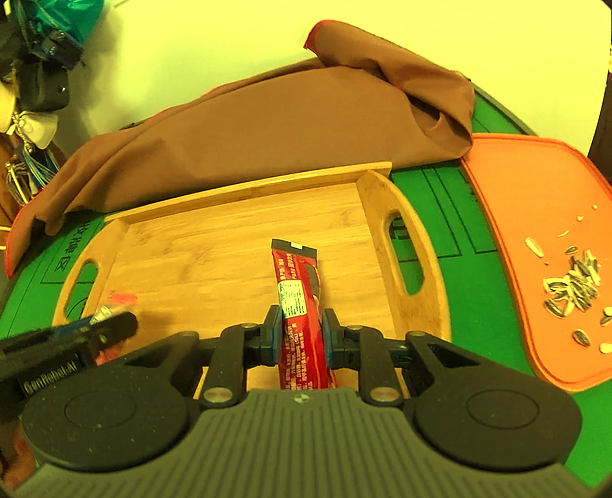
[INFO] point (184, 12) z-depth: 55.0 cm
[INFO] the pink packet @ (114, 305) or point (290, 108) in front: the pink packet @ (114, 305)
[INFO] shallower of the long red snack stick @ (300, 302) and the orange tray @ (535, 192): the long red snack stick
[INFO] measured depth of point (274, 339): 9.9 cm
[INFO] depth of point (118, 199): 36.2 cm
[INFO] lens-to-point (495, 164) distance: 30.2 cm
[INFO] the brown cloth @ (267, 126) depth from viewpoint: 34.7 cm
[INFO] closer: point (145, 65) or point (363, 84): point (363, 84)
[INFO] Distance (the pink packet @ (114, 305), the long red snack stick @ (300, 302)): 14.1 cm
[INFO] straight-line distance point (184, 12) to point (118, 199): 61.4 cm
